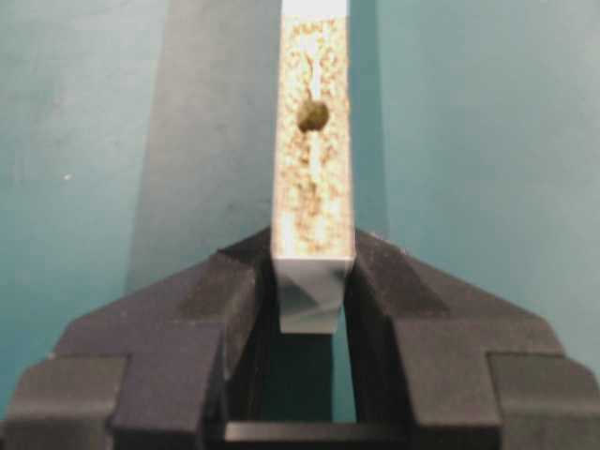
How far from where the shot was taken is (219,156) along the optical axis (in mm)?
230

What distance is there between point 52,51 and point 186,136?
0.074 metres

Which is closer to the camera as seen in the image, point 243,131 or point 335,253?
point 335,253

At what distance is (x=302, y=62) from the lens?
0.160 metres

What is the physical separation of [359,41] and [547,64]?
82mm

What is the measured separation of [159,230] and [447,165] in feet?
0.369

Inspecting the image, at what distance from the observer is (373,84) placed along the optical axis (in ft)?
0.816

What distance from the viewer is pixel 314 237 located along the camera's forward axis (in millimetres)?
152

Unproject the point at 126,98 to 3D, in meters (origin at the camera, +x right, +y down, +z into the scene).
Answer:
(-0.066, -0.050, 0.241)

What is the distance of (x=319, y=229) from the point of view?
0.501 ft

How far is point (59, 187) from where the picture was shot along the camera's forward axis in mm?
223

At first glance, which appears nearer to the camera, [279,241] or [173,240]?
[279,241]

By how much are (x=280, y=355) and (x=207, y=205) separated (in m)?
0.061

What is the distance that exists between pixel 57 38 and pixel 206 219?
0.111 metres

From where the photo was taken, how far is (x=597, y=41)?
264mm

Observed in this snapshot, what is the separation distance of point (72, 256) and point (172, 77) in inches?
3.37

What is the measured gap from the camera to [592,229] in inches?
8.78

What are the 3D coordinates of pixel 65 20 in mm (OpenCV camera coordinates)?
(-98, -88, 259)

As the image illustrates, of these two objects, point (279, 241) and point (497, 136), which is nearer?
point (279, 241)

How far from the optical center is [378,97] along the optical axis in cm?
24.6

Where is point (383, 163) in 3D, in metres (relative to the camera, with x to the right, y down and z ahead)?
(0.037, -0.022, 0.232)
